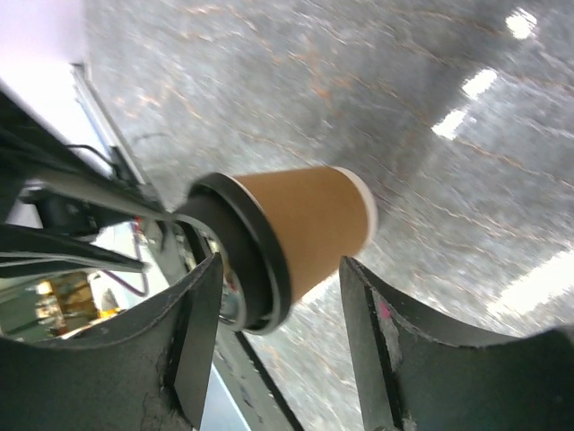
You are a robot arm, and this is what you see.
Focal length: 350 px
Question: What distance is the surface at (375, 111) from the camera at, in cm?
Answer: 20.1cm.

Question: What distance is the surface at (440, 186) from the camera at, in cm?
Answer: 18.4cm.

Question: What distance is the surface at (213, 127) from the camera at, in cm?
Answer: 34.0cm.

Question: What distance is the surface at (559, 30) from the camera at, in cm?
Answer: 13.2cm.

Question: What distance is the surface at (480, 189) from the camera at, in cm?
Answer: 16.9cm.

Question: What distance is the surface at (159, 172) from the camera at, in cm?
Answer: 48.0cm.

